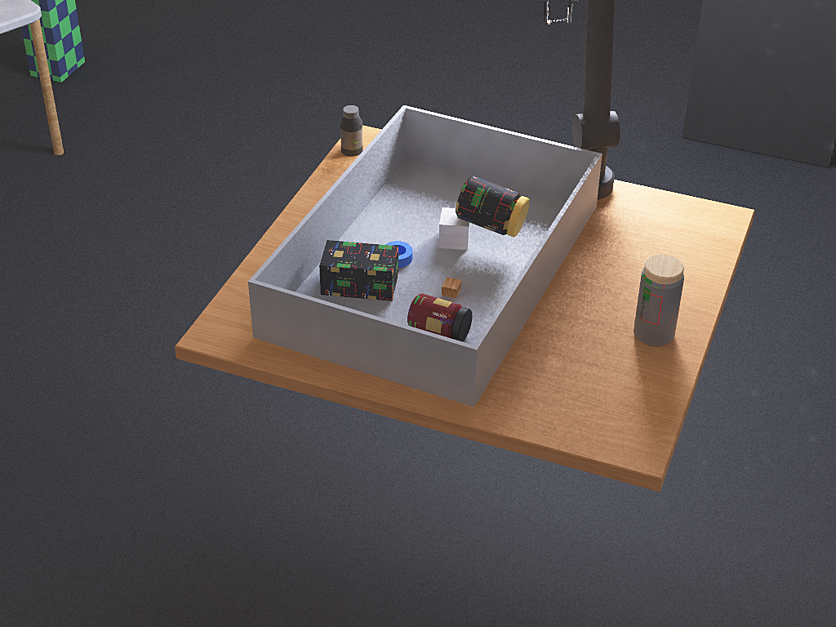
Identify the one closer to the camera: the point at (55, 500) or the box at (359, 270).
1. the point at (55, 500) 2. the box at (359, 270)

2

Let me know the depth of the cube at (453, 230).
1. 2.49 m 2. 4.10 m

1

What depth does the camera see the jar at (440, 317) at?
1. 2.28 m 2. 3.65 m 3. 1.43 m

1

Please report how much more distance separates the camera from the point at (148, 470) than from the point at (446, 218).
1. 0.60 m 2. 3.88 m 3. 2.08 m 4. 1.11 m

1

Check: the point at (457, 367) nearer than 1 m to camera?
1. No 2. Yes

1

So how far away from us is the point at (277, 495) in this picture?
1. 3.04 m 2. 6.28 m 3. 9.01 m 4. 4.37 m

1

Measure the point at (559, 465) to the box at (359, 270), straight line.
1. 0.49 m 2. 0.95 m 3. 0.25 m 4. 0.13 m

2

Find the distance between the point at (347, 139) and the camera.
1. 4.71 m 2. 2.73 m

2

